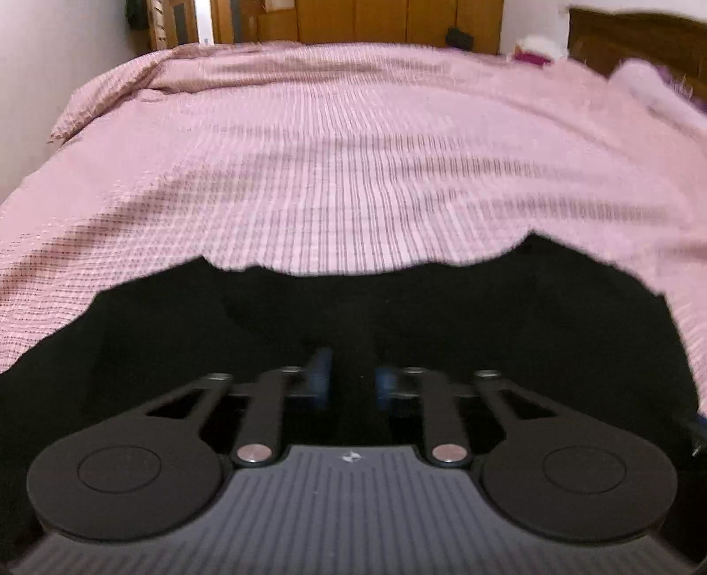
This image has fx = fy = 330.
The camera sees the spot at pixel <237, 228> at a depth of 0.246 m.
The distance between the camera and the spot at pixel <390, 350> comes out to 0.170 m.
The real-world distance between the spot at pixel <239, 322> and the spot at pixel <352, 248> is approximately 0.095 m.
The camera is separated from the spot at pixel <352, 248> by 0.234 m.
The estimated depth of the spot at pixel <239, 322> from the camera is 0.183 m.
In this image, the depth of the spot at pixel <548, 262> is roughly 0.220 m.
The distance from the camera to the spot at pixel <499, 107> is 0.513 m.
The camera depth at the spot at pixel <411, 392> is 0.095 m.
